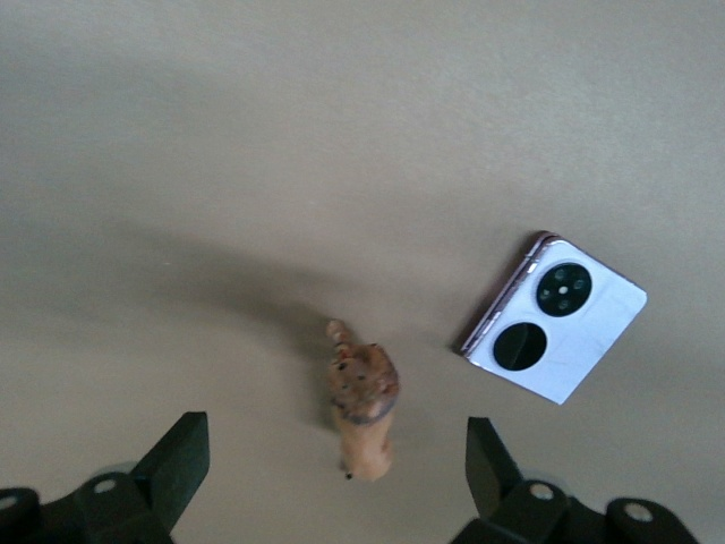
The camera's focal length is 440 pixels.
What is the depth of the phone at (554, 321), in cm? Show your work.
Real size ~ 8.2 cm
Endpoints: (513, 381), (598, 260)
Size in the image = sqrt((598 - 513)**2 + (381 - 260)**2) = 148 px
Depth = focal length * real size / size in the image = 440 * 8.2 / 148 = 24.4 cm
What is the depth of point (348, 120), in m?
0.21
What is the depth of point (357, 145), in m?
0.21
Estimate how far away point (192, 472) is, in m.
0.14
